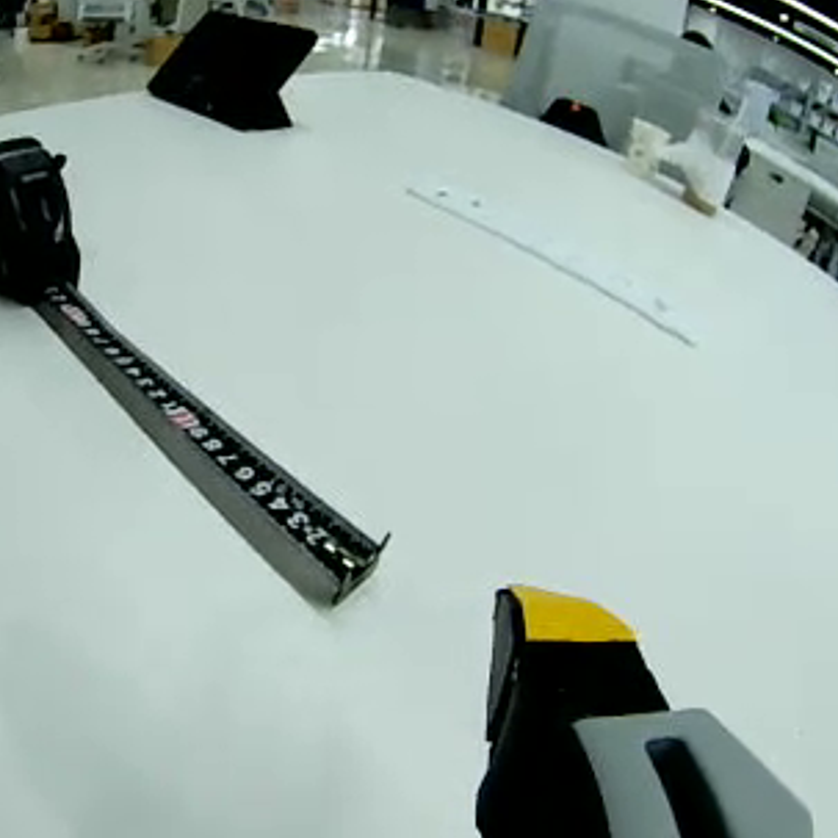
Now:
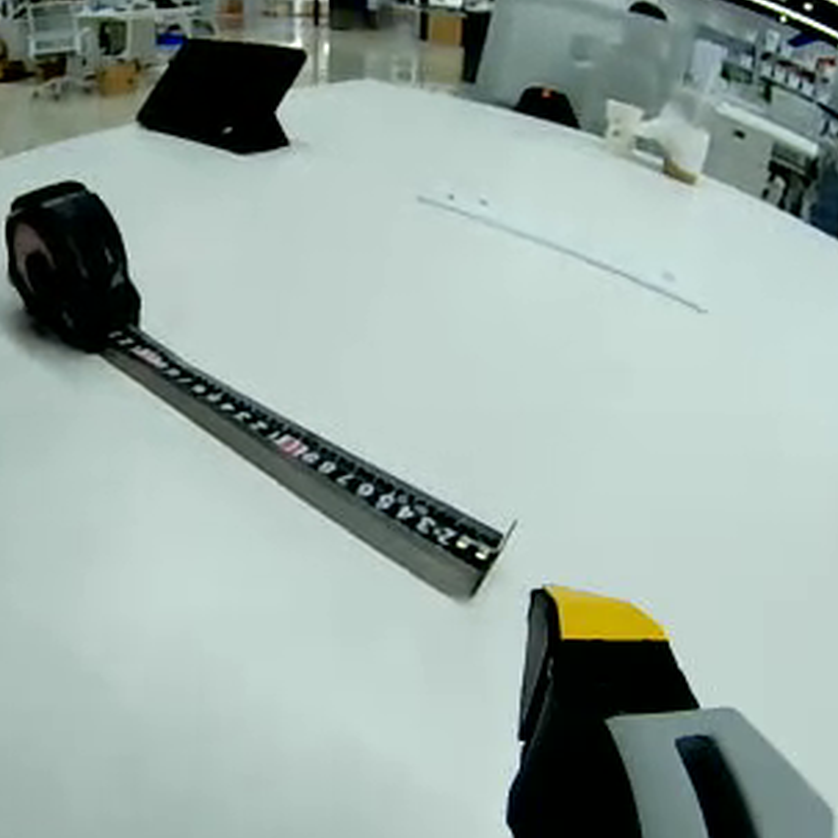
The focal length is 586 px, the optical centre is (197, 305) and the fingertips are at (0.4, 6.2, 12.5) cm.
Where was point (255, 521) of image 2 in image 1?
[138, 493]
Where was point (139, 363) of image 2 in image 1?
[65, 320]
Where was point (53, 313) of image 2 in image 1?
out of view
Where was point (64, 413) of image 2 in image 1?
out of view
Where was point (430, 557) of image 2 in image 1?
[294, 556]
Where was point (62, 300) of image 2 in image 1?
[2, 250]
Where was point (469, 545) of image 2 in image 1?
[337, 550]
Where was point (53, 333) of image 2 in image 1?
out of view
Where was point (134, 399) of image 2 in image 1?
[53, 355]
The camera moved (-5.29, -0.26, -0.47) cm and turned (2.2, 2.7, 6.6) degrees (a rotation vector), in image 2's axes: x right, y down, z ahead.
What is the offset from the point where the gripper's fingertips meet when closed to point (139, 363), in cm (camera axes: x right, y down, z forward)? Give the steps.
In image 1: (65, 320)
Lens distortion: small
With the camera's turn undone = (65, 320) rotated by (-2.2, -2.7, -6.6) degrees = (39, 360)
Shift in x = 39 - 139 = -100 px
Pixels from centre = 39 - 197 = -158 px
Depth = (focal length * move right - pixels from centre * move ahead) / shift = (586 * (-5.29) - (-158) * (-0.47)) / (-100) = (-3099.94 - 74.26) / (-100) = -3174.2 / (-100) = 31.7 cm
Right of the camera = (x - centre x) * depth / focal length = (139 - 197) * 31.7 / 586 = -3.1 cm
Down from the camera = (y - centre y) * depth / focal length = (363 - 305) * 31.7 / 586 = 3.1 cm
Offset = (right, down, depth) - fingertips = (-3.1, 3.1, 31.7) - (0.4, 6.2, 12.5) = (-3.5, -3.1, 19.2) cm
Between the fingers? no
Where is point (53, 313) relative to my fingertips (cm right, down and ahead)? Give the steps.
In image 1: out of view, so can't triangulate
Depth by eye ~ 33.9 cm
Right of the camera ~ -8.5 cm
Down from the camera ~ 0.5 cm
Offset = (right, down, depth) - fingertips = (-8.5, 0.5, 33.9) - (0.4, 6.2, 12.5) = (-8.9, -5.7, 21.4) cm
Between the fingers? no
